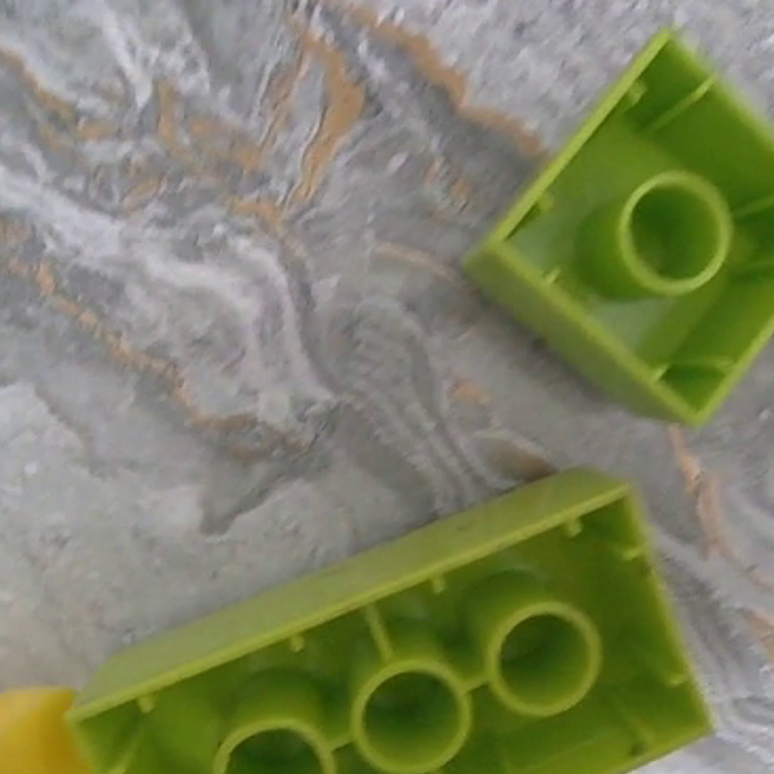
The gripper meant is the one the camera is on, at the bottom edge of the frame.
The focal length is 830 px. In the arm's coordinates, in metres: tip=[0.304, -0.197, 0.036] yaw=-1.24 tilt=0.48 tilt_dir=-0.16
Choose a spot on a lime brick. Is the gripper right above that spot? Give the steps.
Lime brick: at (333, 734)
Spot straight below the gripper: (490, 717)
Offset right in the picture ≈ -0.019 m
Offset up in the picture ≈ 0.001 m
Picture right, in the arm's axes = (cos(yaw), sin(yaw)) = (cos(-1.24), sin(-1.24)) = (0.325, -0.946)
Picture up, in the arm's axes = (-sin(yaw), cos(yaw)) = (0.946, 0.325)
Move = offset right × picture right + offset up × picture up = -0.019 × (0.325, -0.946) + 0.001 × (0.946, 0.325) = (-0.005, 0.018) m
Goal = tip + move = (0.304, -0.197) + (-0.005, 0.018) = (0.299, -0.179) m
Length of the move = √((-0.005)² + 0.018²) = 0.019 m
Lined up (within 0.02 m)? 0.019 < 0.02, so yes
